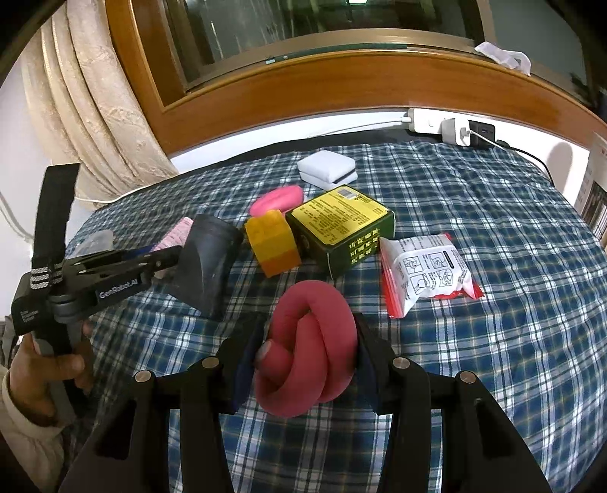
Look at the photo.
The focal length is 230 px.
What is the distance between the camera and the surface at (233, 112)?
36.5 cm.
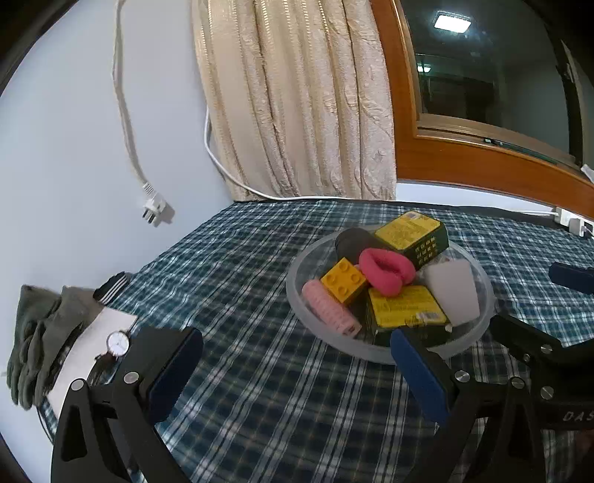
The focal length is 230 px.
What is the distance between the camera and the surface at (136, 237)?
36.1 cm.
